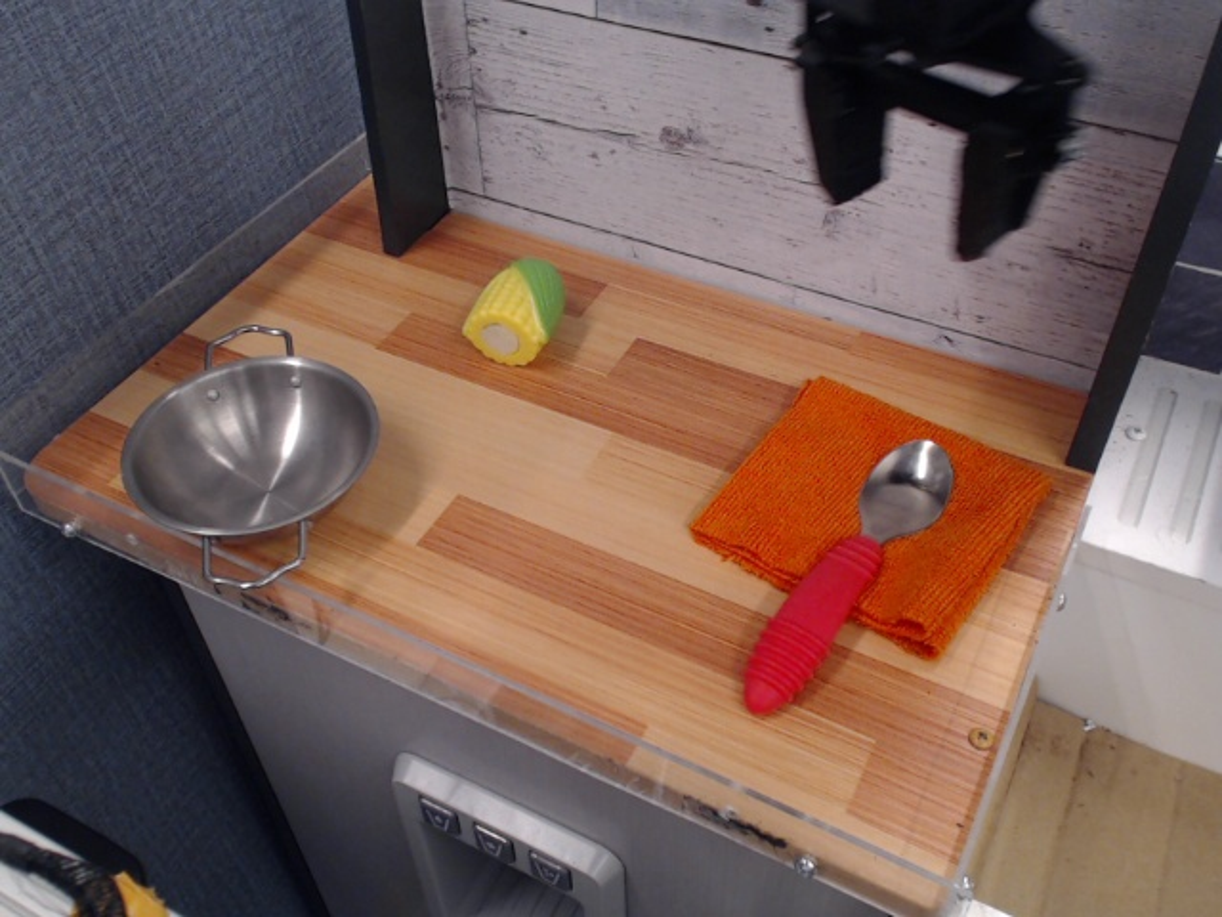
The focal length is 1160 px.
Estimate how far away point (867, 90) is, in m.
0.369
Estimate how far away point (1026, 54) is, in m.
0.324
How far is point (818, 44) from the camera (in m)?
0.372
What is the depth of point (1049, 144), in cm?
32.8
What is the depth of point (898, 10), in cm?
33.3
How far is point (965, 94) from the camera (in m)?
0.347
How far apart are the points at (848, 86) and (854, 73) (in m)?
0.006
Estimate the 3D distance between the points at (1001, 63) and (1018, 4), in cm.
3.5
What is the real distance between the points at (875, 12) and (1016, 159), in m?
0.060
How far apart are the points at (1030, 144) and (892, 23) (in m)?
0.053
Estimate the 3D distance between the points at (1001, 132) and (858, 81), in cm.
6.0
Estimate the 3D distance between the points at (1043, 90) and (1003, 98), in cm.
1.1
